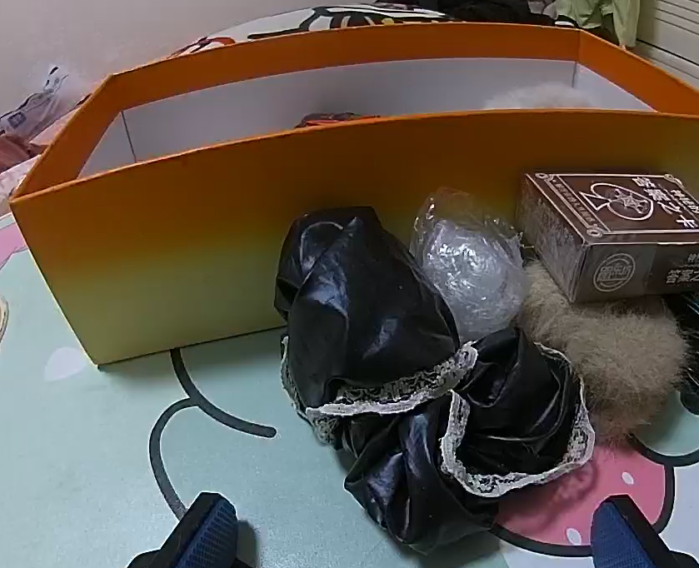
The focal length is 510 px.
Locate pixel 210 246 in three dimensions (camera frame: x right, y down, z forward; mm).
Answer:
(-39, -11, 142)

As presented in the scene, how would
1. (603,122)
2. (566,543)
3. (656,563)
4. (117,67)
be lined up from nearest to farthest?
1. (656,563)
2. (566,543)
3. (603,122)
4. (117,67)

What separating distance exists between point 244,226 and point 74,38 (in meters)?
1.44

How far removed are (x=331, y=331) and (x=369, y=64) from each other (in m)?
0.18

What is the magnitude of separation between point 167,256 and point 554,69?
22.0 centimetres

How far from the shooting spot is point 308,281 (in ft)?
0.38

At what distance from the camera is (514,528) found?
11.0cm

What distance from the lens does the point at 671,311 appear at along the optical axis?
12.8 centimetres

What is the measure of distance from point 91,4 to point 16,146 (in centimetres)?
55.5

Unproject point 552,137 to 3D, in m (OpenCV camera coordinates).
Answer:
(0.056, -0.044, 0.135)

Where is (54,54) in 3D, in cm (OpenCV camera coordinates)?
(-82.9, -67.3, 117.8)

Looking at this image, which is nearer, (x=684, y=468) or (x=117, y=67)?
(x=684, y=468)

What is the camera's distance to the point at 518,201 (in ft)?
0.48

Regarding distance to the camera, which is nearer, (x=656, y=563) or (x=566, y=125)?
(x=656, y=563)

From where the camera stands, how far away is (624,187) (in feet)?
0.44

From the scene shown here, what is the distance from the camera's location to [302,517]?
11.8 cm

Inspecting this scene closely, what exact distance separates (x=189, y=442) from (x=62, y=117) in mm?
1329

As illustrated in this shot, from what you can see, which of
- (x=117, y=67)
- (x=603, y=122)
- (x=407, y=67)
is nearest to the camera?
(x=603, y=122)

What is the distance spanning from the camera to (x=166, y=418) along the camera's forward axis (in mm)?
146

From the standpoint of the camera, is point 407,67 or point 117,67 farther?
point 117,67

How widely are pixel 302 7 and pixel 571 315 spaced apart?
1.41m

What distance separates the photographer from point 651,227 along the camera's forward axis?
118 mm

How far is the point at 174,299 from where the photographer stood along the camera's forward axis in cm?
15.1
